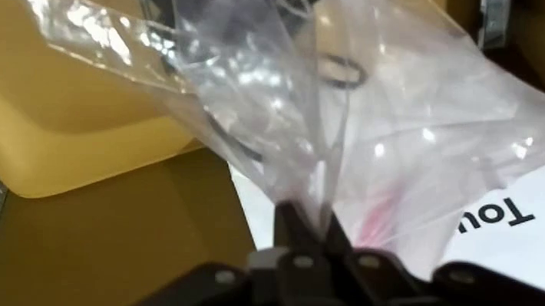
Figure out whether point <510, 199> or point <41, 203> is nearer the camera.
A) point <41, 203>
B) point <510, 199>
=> B) point <510, 199>
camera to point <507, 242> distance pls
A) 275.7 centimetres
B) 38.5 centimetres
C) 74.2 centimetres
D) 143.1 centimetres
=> B) 38.5 centimetres
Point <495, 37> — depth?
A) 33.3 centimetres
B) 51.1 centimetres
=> B) 51.1 centimetres
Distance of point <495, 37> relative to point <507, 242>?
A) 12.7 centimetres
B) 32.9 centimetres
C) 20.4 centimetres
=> C) 20.4 centimetres
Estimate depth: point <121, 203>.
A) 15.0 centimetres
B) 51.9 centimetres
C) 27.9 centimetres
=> B) 51.9 centimetres
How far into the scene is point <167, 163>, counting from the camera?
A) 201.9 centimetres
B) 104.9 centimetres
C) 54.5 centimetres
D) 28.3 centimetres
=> C) 54.5 centimetres
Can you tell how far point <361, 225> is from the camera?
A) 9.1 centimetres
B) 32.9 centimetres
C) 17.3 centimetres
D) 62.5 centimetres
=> C) 17.3 centimetres
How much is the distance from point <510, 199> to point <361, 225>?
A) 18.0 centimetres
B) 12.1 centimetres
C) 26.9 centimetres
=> C) 26.9 centimetres
